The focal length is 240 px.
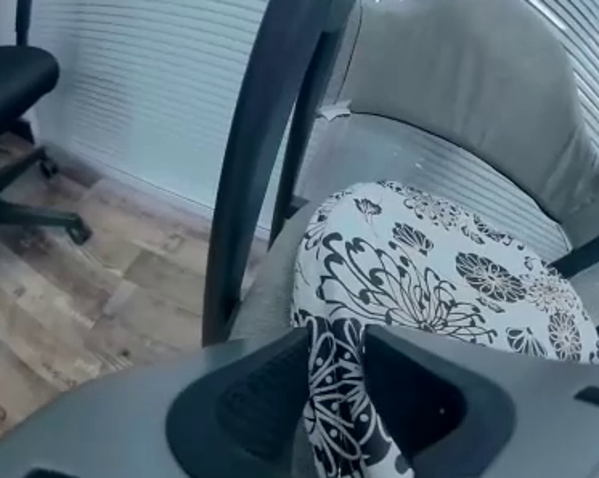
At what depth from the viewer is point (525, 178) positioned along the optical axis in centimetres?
28.8

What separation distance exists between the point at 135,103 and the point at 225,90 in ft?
0.916

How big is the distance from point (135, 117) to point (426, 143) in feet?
2.454

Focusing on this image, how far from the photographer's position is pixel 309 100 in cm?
18.1

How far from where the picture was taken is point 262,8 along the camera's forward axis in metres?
0.348

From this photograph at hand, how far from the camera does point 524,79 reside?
8.44 inches

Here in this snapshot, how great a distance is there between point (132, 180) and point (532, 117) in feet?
3.217

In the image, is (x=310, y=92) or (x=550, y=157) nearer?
(x=310, y=92)

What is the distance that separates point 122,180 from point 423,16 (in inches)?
33.97

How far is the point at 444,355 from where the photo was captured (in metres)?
0.071

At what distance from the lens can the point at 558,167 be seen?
0.811ft

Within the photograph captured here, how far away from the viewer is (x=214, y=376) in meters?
0.071

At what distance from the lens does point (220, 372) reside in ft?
0.238

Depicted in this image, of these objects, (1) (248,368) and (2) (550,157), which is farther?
(2) (550,157)

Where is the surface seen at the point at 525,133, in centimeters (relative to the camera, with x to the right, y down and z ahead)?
(34.9, -15.7, 25.6)

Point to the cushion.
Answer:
(445, 268)

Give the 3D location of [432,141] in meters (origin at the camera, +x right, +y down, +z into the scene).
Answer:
(0.296, -0.216, 0.462)
